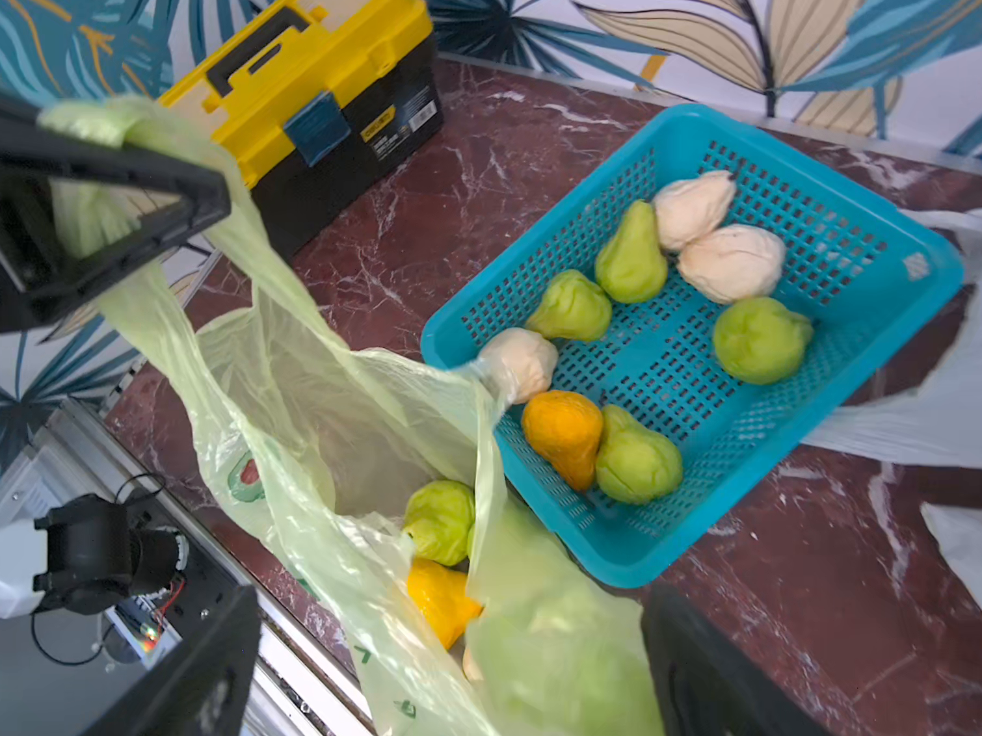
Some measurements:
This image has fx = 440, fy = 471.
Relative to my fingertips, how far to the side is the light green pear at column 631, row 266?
0.175 m to the right.

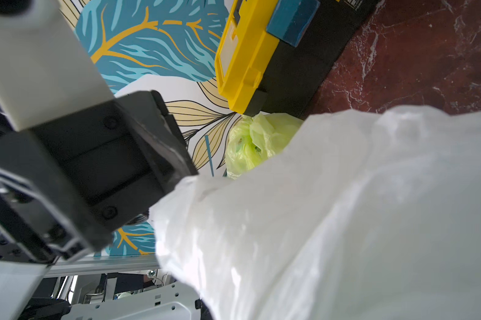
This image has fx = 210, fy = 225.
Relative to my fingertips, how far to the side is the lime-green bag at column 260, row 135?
0.017 m to the left.

